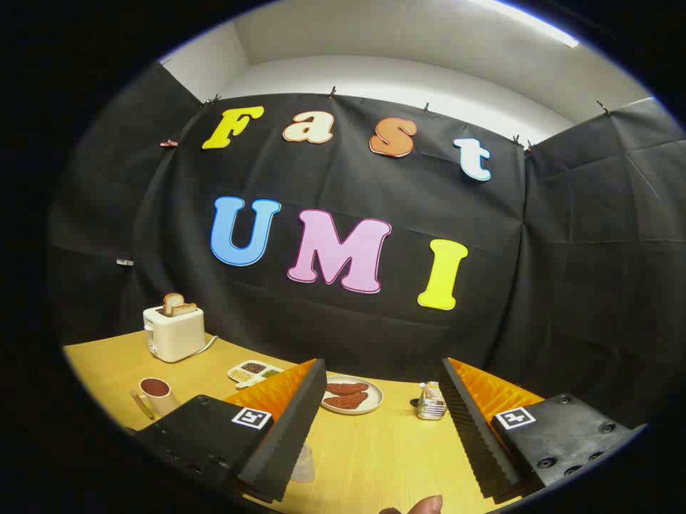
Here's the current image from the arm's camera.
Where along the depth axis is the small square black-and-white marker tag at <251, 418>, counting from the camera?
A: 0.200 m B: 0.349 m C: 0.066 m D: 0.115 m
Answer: C: 0.066 m
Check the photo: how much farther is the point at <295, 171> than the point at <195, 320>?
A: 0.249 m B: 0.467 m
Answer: A: 0.249 m
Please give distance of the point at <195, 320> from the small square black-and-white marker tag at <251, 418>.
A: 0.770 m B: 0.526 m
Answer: A: 0.770 m
